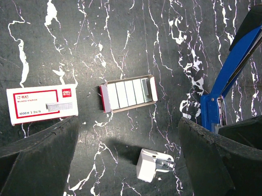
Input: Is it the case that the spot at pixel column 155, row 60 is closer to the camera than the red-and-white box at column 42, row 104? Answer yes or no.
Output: no
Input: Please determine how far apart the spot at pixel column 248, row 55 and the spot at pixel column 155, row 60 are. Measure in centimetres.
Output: 12.5
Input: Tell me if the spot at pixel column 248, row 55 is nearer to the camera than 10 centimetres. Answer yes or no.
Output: no
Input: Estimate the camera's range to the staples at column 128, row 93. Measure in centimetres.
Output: 24.6
